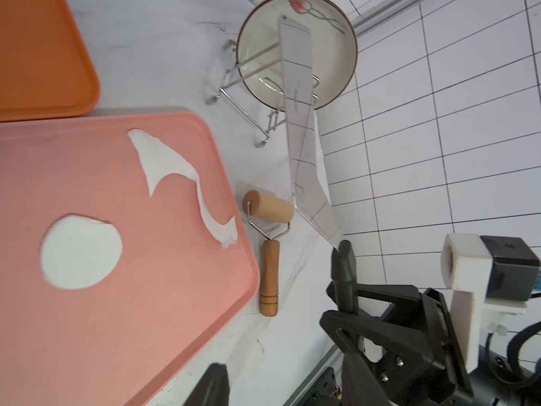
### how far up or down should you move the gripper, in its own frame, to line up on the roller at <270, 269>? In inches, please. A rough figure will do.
8 inches down

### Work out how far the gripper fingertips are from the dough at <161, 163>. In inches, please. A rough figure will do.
12 inches

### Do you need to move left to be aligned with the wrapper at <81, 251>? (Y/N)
Y

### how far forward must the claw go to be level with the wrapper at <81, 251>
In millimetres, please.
155 millimetres

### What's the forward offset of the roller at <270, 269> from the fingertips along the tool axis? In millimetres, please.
314 millimetres

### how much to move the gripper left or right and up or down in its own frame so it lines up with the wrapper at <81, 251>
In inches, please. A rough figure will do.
7 inches left / 2 inches down

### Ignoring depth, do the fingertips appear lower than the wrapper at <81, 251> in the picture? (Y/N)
Y

